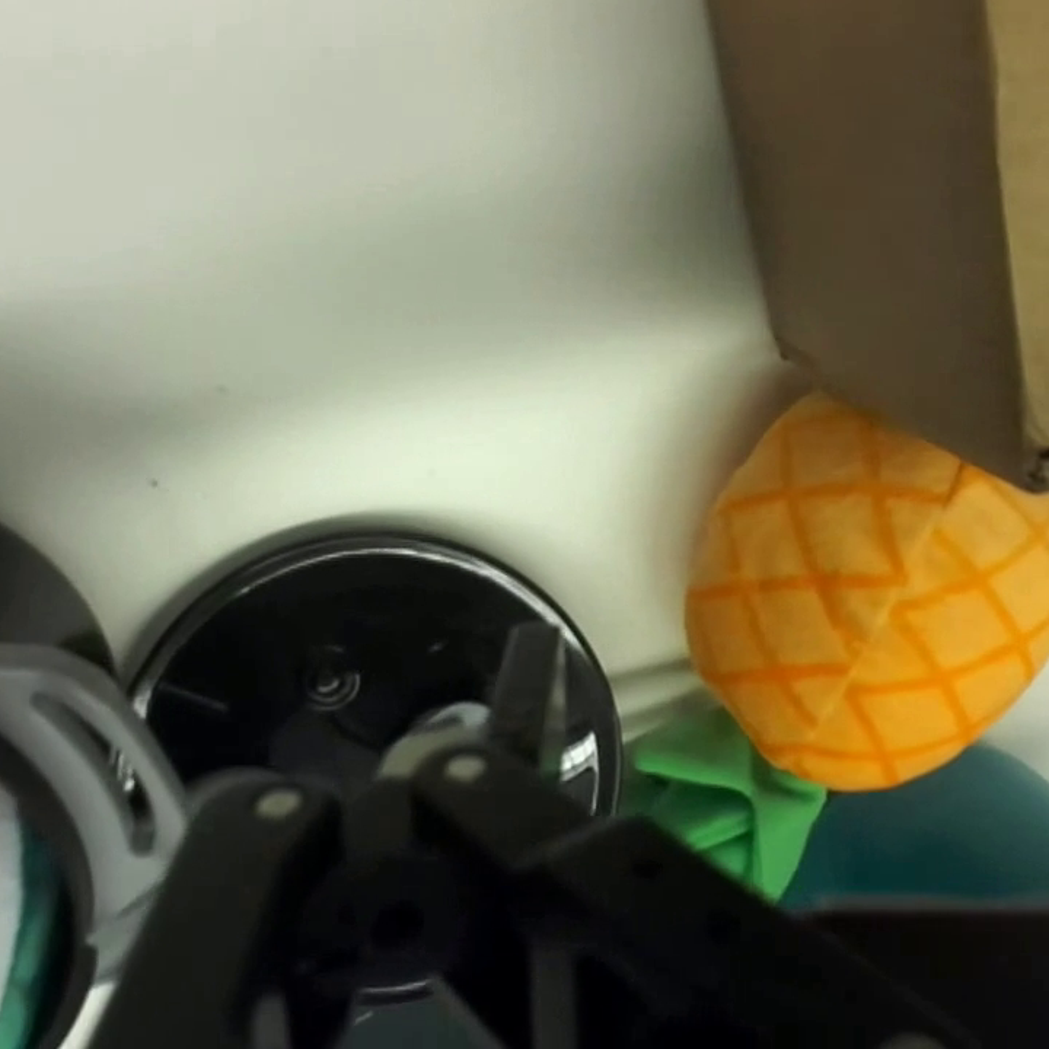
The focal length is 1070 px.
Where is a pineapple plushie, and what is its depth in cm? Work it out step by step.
Pixel: (890, 583)
Edge pixels: (695, 542), (1036, 673)
Apparent span = sqrt((1036 - 695)**2 + (673 - 542)**2) = 365 px
True span ~ 8.3 cm
Depth = focal length * true span / apparent span = 1070 * 8.3 / 365 = 24.3 cm
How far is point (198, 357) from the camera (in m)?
0.23
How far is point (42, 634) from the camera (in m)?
0.20
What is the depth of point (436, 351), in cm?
24.2
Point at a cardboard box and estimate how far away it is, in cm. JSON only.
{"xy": [869, 262], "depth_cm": 19.7}
